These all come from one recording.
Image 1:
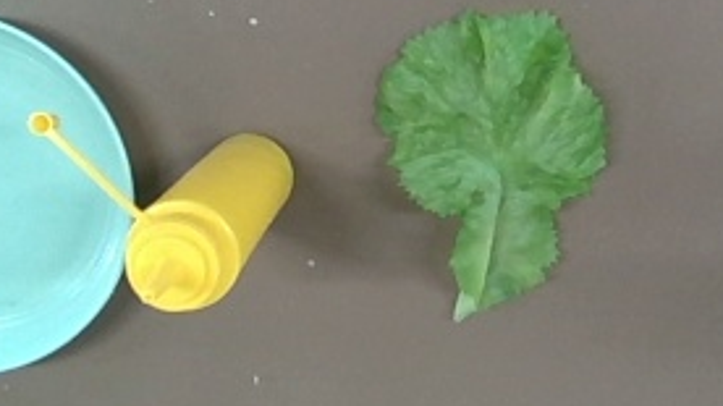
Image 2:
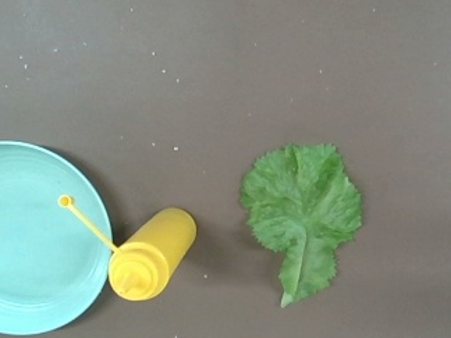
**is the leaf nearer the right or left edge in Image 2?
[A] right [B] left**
[A] right

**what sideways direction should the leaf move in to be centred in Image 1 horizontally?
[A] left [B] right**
[A] left

